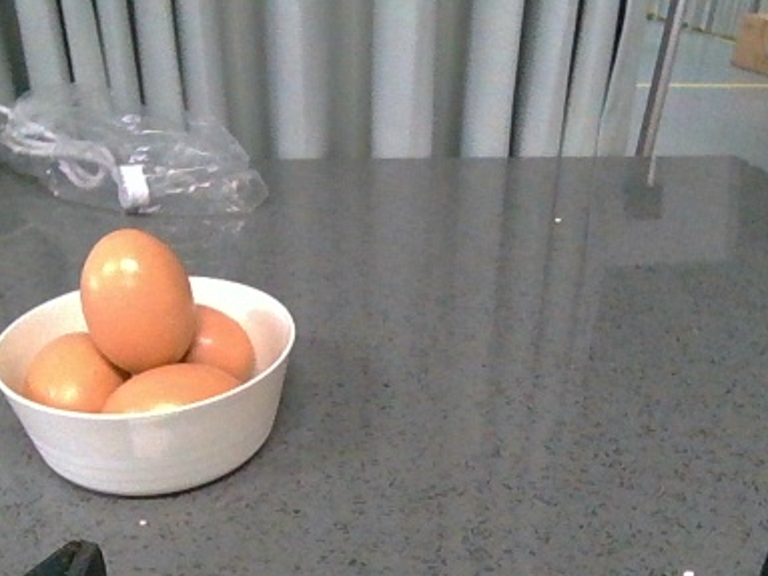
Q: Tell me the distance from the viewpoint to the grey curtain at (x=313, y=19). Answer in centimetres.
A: The grey curtain at (x=313, y=19) sits about 69.3 cm away.
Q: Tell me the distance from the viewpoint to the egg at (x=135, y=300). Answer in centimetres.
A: The egg at (x=135, y=300) sits about 30.1 cm away.
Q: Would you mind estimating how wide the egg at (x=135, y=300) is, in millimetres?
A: Probably around 42 mm.
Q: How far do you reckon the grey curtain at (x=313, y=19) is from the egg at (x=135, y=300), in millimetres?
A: They're about 489 mm apart.
